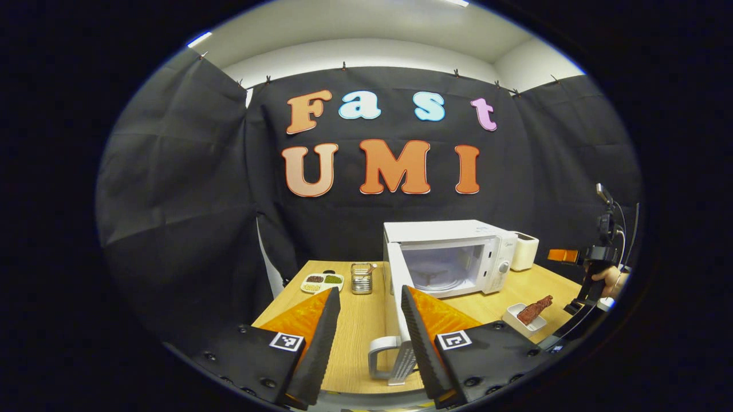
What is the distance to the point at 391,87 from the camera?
2.779 feet

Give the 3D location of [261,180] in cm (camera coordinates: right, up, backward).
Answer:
(-65.1, 20.7, -98.8)

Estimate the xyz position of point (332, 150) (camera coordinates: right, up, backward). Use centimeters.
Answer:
(-17.8, 34.9, -89.2)

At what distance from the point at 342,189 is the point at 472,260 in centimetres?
69.8

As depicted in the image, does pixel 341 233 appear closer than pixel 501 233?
No

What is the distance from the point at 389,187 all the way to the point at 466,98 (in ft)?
2.837

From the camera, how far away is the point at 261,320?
0.357m

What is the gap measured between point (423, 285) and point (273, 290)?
102.7 centimetres

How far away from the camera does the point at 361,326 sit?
0.401 metres

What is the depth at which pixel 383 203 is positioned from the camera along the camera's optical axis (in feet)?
3.020

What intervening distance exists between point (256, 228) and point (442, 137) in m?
1.255

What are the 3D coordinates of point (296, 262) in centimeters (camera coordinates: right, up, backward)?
(-46.0, -39.2, -109.0)

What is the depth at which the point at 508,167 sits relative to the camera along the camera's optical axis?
872 millimetres

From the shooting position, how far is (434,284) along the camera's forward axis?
532mm

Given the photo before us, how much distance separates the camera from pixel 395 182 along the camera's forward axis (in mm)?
894

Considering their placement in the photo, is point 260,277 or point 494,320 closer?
point 494,320

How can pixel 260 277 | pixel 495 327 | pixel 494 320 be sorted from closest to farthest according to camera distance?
pixel 495 327, pixel 494 320, pixel 260 277

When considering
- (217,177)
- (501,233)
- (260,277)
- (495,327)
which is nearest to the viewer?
(495,327)

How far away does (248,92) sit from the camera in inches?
34.86

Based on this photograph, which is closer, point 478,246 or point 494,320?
point 494,320

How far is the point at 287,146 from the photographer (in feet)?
3.026

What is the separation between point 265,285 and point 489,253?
1.220 meters

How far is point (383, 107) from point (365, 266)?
35.94 inches
